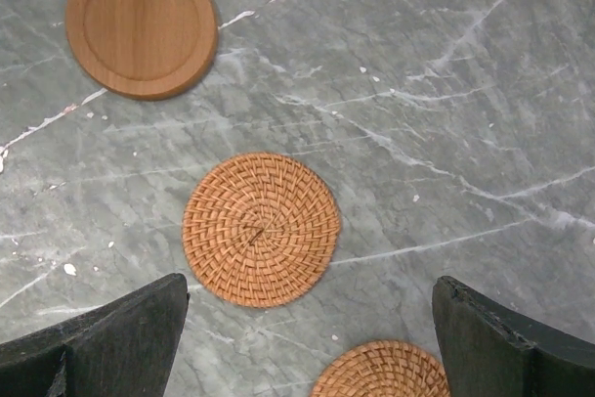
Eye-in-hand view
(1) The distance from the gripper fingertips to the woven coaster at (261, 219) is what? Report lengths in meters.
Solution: 0.129 meters
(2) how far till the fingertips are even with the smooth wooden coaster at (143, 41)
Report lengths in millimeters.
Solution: 176 millimeters
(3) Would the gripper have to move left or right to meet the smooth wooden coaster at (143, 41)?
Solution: Left
